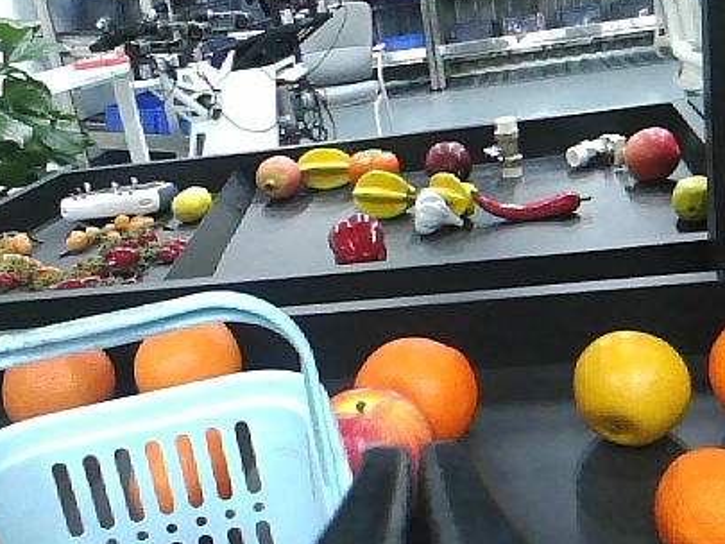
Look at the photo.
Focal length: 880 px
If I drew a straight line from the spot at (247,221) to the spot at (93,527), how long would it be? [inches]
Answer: 38.5 in
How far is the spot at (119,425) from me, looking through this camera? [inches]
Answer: 19.4 in
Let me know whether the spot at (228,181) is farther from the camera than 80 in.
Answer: No
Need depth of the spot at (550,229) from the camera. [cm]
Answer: 116.0 cm
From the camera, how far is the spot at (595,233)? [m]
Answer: 1.119 m
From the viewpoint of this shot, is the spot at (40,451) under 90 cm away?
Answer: Yes
